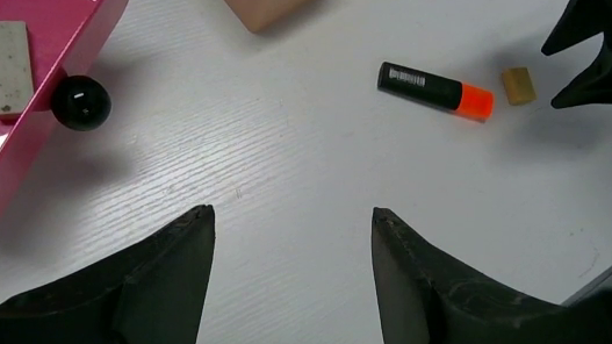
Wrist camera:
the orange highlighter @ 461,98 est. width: 2.5 cm.
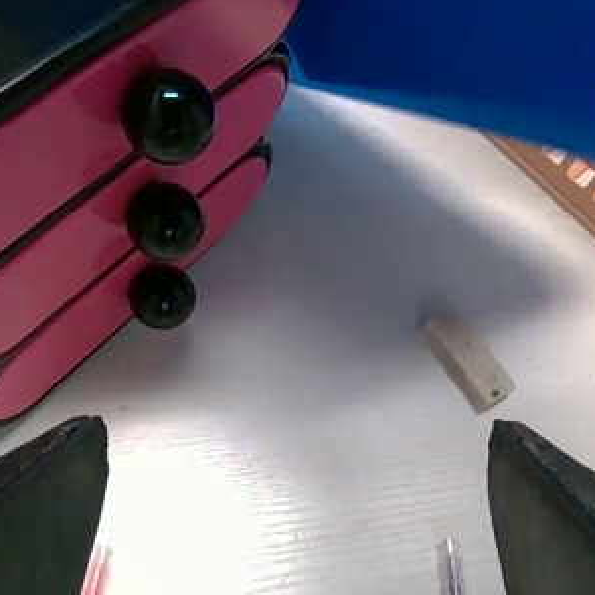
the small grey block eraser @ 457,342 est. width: 2.5 cm.
